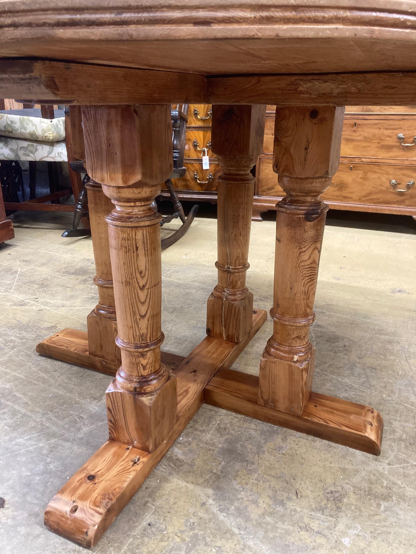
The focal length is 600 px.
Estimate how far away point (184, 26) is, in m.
0.641
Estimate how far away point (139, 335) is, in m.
1.037
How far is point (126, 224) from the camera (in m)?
0.964
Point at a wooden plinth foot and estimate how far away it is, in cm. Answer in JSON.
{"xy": [123, 459], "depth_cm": 107.0}
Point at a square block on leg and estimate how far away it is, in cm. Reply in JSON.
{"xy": [141, 415], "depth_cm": 106.0}
